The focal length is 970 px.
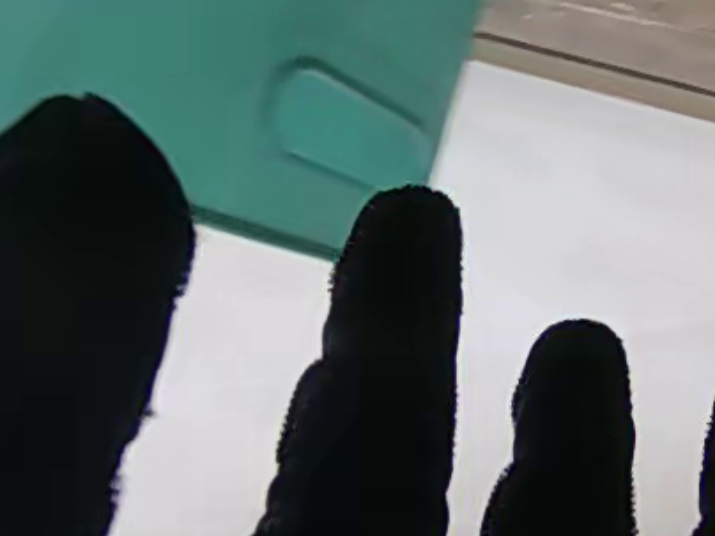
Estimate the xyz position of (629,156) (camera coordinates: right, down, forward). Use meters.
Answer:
(0.177, -0.072, 0.605)

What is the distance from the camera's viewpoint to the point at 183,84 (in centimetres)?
25.9

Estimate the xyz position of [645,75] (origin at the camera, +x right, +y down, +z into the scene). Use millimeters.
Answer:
(163, -109, 524)

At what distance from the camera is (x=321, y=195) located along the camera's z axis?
0.298 meters

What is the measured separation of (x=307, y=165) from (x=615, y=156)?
0.370 metres

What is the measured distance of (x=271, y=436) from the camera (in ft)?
2.246

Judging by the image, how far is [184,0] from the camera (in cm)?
26.0

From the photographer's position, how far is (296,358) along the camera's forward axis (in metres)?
0.686

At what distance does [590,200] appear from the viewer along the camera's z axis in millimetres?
611

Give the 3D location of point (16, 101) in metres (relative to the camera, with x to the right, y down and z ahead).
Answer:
(-0.083, -0.042, 0.252)

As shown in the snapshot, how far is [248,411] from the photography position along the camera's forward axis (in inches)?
27.39

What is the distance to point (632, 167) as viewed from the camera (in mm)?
603

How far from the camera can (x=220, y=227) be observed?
270 mm
